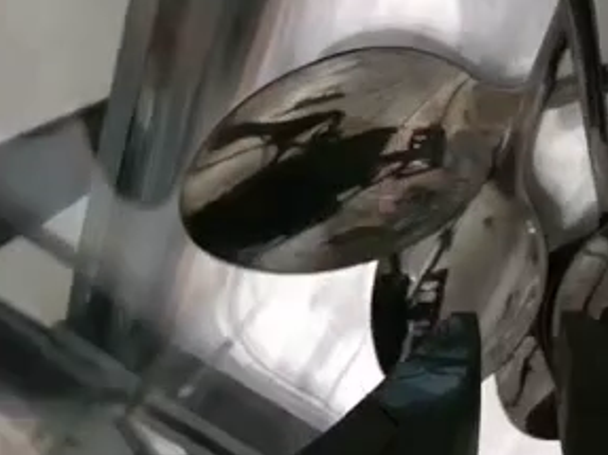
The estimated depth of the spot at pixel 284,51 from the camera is 6.3 inches.
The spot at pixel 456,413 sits 2.7 inches from the camera.
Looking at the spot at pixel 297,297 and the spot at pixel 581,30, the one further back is the spot at pixel 297,297.
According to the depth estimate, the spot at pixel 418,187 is 5.1 inches from the camera.
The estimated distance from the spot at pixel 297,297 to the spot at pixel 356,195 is 2.9 inches.
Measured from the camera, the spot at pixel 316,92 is 5.2 inches away.
